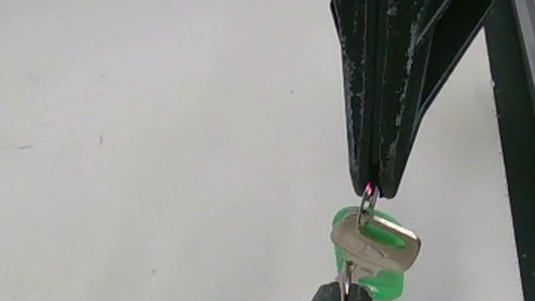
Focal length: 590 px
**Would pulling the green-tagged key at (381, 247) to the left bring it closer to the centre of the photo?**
yes

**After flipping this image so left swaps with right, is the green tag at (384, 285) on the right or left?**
left

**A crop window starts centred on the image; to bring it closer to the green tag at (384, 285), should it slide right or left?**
right

